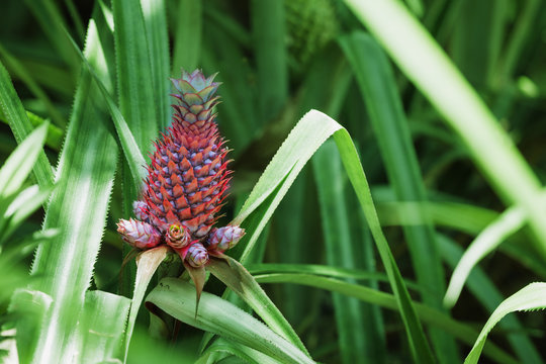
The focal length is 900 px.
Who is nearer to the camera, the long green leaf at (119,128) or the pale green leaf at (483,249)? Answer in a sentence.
In this photo, of the long green leaf at (119,128) and the pale green leaf at (483,249), the one closer to the camera is the long green leaf.
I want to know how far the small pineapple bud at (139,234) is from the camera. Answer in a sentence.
The small pineapple bud at (139,234) sits 27 inches from the camera.
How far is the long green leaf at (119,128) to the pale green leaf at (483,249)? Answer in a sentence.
In the real scene, the long green leaf at (119,128) and the pale green leaf at (483,249) are separated by 14 inches, point to point.
